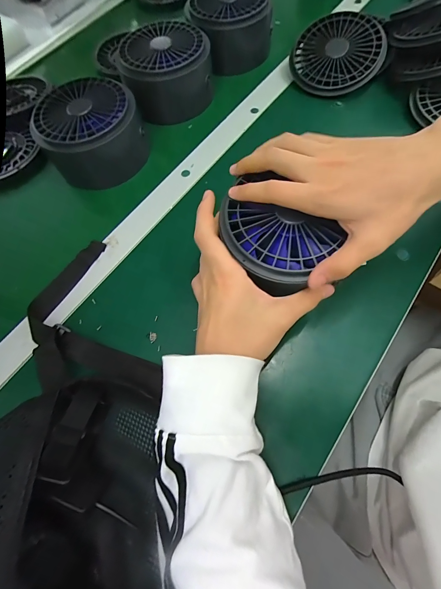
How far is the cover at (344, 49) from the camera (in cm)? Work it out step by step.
Opposite edges: (289, 55), (386, 55)
Actual size: about 14.5 cm
Size in the image = 386 - 289 = 97 px
Focal length: about 280 px
Depth = focal length * actual size / size in the image = 280 * 14.5 / 97 = 41.9 cm
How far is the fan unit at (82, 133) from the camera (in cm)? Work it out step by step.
Opposite edges: (31, 133), (145, 133)
Actual size: about 15.7 cm
Size in the image = 145 - 31 = 114 px
Depth = focal length * actual size / size in the image = 280 * 15.7 / 114 = 38.6 cm
